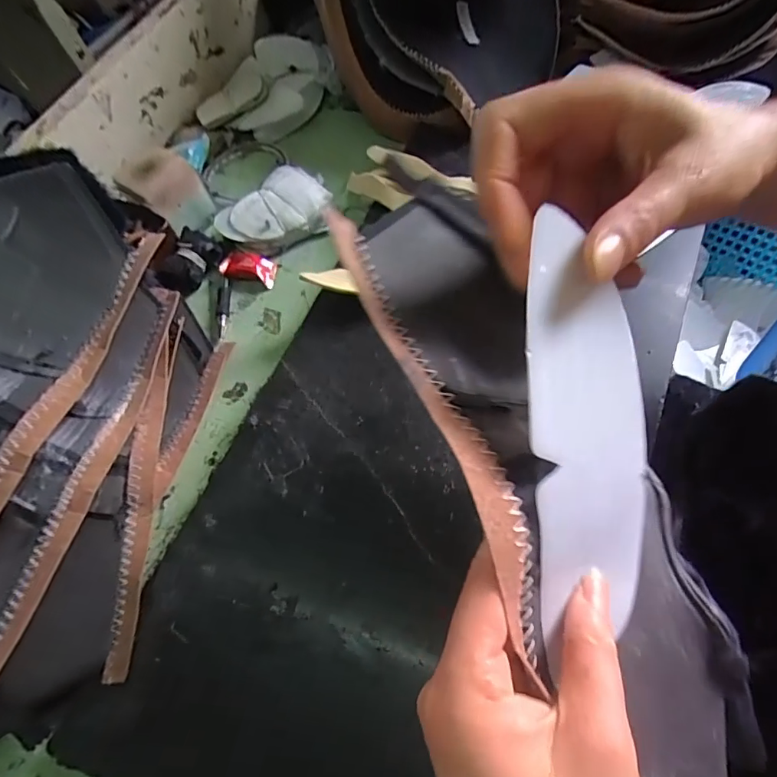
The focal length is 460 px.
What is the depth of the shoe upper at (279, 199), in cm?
43.8
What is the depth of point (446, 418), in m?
0.162
